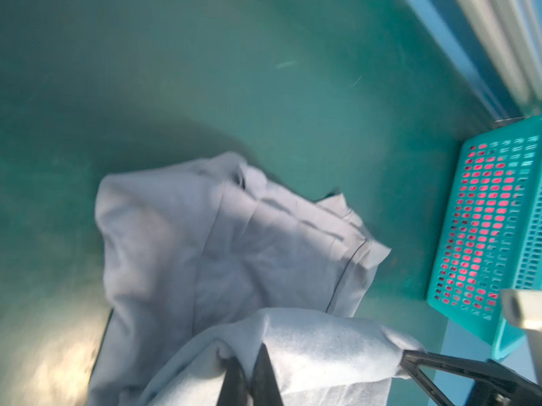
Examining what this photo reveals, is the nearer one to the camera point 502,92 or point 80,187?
point 80,187

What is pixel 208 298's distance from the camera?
0.180 metres

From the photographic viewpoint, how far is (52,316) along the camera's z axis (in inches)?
4.96

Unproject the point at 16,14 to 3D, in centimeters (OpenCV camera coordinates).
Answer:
(-12.8, -8.9, 10.6)

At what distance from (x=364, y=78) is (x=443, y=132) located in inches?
8.27

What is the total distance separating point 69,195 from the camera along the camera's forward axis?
12.5 cm

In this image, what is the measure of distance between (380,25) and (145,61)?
254 mm

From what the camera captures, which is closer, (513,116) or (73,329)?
(73,329)

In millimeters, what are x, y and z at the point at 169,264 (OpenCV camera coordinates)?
(-73, 42, 157)

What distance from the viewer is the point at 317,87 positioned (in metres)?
0.230

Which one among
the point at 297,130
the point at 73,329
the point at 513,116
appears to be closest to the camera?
the point at 73,329

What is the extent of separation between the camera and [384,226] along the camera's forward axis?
0.332 meters

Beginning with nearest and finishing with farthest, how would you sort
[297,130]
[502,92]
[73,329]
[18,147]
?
1. [18,147]
2. [73,329]
3. [297,130]
4. [502,92]

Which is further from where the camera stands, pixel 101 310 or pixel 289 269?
pixel 289 269

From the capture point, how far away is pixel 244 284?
0.200 metres

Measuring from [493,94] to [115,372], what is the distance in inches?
24.66

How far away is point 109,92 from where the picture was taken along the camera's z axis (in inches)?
5.22

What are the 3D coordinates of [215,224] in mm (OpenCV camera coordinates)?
(-43, 16, 172)

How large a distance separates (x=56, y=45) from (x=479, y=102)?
59.1 cm

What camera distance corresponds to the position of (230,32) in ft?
0.568

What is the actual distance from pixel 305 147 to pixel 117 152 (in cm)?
15.9

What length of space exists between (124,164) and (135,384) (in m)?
0.145

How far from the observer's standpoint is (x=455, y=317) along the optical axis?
399 mm
